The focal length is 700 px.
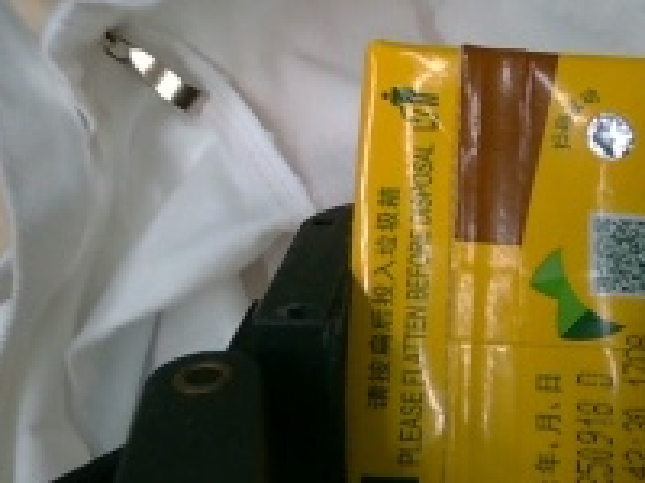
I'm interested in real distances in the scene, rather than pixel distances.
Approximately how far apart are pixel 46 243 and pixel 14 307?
1.7cm

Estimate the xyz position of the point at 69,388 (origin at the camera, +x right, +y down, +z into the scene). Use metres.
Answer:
(-0.068, 0.040, 0.208)

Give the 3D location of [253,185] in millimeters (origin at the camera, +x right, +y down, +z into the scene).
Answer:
(-18, -16, 200)

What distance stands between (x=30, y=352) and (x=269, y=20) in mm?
117

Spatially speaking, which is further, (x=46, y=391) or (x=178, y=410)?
(x=46, y=391)

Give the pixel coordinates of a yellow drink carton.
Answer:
(517, 304)

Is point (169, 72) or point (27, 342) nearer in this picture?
point (27, 342)

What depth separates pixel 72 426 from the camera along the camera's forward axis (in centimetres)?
21.0

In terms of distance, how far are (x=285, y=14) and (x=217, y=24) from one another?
0.069ft

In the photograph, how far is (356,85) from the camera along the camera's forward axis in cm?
21.3

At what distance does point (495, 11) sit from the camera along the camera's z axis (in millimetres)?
193

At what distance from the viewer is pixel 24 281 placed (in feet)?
0.59

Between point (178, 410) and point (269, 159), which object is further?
point (269, 159)

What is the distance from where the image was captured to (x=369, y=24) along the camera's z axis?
224mm

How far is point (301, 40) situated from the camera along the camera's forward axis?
0.22 metres

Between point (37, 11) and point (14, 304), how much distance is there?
0.13 m

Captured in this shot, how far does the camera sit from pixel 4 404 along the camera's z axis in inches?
7.84

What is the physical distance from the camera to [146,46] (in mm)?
220
